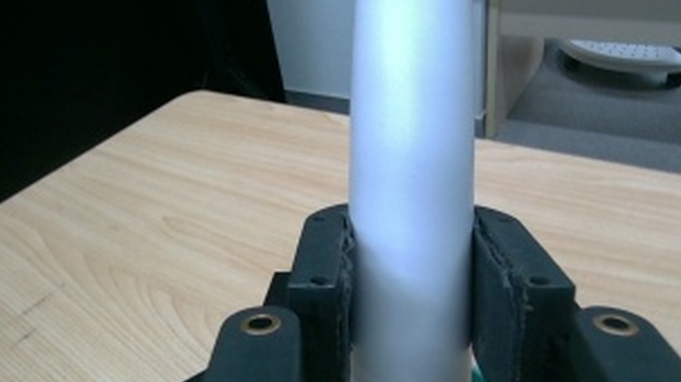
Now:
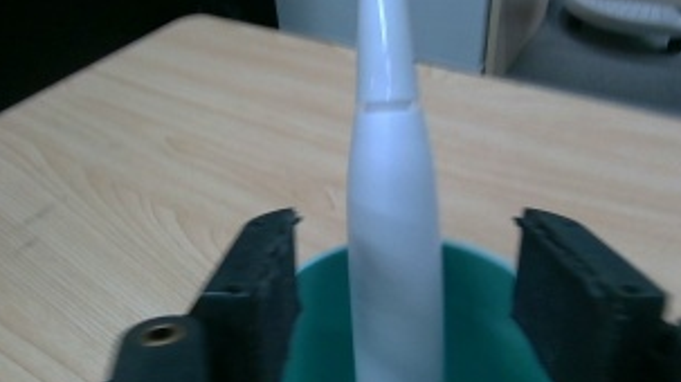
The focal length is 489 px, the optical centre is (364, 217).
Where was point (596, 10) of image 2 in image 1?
[592, 51]
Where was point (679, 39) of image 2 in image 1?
[678, 73]
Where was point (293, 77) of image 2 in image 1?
[288, 148]
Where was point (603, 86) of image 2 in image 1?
[605, 124]
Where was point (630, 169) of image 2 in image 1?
[628, 229]
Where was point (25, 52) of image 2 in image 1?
[39, 127]
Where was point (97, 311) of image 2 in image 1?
out of view
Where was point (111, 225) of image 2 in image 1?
[107, 312]
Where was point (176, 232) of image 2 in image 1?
[171, 317]
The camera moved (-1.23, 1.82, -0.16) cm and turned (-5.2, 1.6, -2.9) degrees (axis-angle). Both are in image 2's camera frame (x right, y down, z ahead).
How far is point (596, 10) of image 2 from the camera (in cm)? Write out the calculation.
Same point in image 1: (592, 51)
Lens distortion: small
Without the rotation = (592, 51) rotated by (5.2, -1.6, 2.9) degrees = (592, 14)
Disparity in x = 592 - 596 = -4 px, too small to triangulate
Depth by eye ~ 153.7 cm
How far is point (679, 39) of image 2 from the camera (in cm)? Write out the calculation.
Same point in image 1: (678, 73)
Lens distortion: small
Without the rotation = (678, 73) rotated by (5.2, -1.6, 2.9) degrees = (676, 43)
Disparity in y = 43 - 39 = 4 px, too small to triangulate
Depth by eye ~ 150.8 cm
